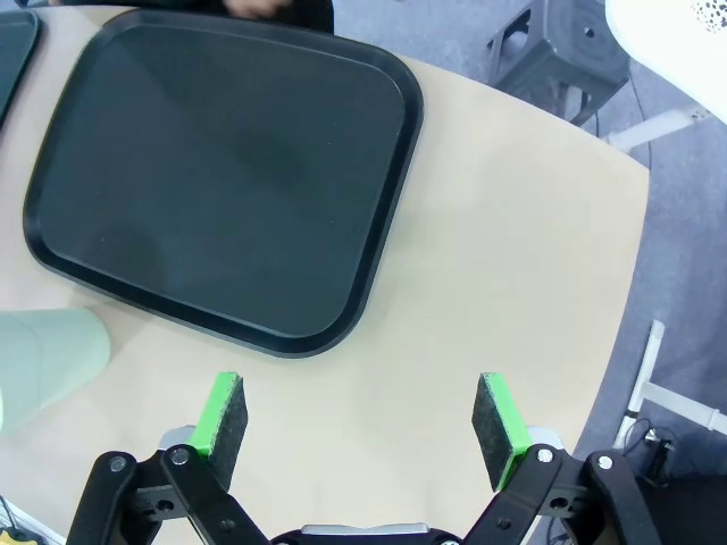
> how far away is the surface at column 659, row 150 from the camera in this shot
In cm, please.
121.6
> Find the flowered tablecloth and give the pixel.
not in this picture
